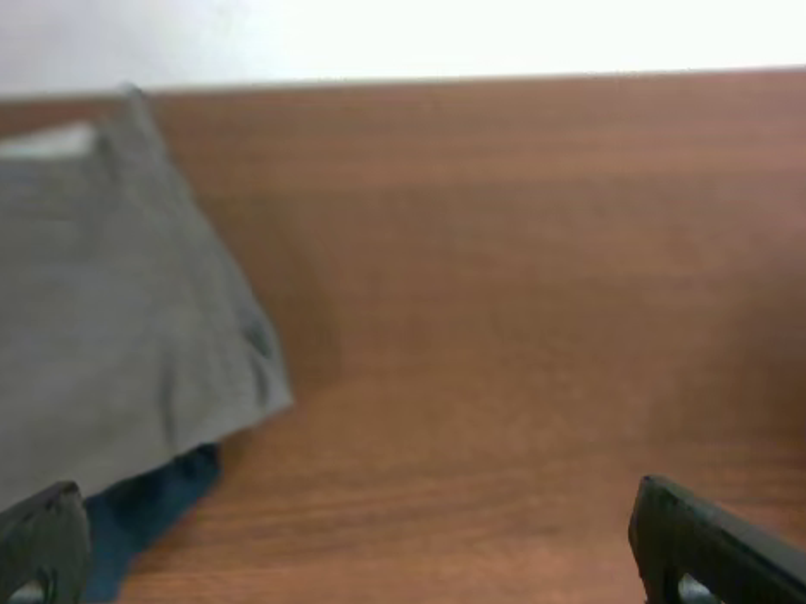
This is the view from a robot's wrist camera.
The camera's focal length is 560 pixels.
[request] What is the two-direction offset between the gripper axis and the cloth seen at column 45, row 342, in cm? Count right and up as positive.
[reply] (-14.5, -5.2)
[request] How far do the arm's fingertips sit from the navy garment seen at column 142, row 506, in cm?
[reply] 21.3
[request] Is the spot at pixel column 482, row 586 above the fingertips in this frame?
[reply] no
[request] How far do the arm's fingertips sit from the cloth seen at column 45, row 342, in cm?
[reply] 21.6
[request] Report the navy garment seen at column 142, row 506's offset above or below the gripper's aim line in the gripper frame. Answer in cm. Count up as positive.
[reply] -13.1
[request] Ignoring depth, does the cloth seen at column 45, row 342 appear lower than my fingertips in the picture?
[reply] no
